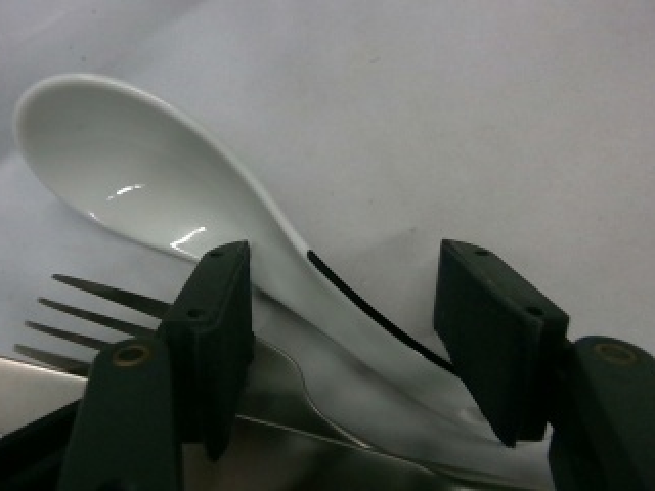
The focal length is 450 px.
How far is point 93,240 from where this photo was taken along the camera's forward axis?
111 mm

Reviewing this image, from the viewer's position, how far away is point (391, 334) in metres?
0.110

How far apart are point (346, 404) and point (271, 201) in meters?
0.052

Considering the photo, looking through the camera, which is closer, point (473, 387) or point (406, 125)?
point (473, 387)

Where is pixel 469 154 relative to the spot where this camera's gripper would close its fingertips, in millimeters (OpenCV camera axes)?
(31, -31, 1)

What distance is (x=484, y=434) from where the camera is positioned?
0.355ft

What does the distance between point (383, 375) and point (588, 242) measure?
61 mm

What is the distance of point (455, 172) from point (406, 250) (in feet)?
0.078

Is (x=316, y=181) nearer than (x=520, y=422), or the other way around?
(x=520, y=422)

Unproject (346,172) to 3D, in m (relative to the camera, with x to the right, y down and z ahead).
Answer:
(0.005, -0.019, 0.114)

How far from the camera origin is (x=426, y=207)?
0.372 ft

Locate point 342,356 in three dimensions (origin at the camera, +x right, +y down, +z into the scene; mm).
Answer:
(4, 27, 109)

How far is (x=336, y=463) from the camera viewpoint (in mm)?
91

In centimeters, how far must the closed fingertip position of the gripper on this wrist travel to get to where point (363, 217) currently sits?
1.5

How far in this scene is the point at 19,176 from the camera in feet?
0.367

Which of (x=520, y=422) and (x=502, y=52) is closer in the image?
(x=520, y=422)

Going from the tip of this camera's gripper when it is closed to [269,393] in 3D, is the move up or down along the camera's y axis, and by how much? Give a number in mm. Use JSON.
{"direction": "down", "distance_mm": 23}

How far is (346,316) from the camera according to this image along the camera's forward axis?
0.110 meters

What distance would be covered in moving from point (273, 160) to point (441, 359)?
65 mm

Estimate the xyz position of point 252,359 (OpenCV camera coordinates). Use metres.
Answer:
(-0.016, 0.024, 0.092)

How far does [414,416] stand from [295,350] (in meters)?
0.033

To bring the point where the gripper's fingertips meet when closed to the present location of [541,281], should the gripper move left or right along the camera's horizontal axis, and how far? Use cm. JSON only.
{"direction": "right", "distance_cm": 4.8}

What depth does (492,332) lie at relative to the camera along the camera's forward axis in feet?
0.250

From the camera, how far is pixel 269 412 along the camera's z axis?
0.091m
